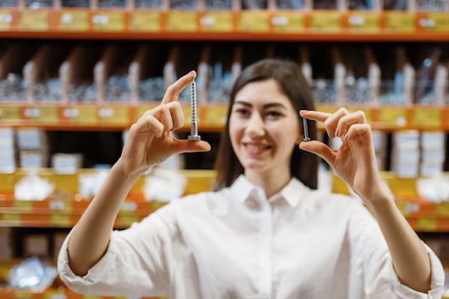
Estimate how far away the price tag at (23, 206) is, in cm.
232.2
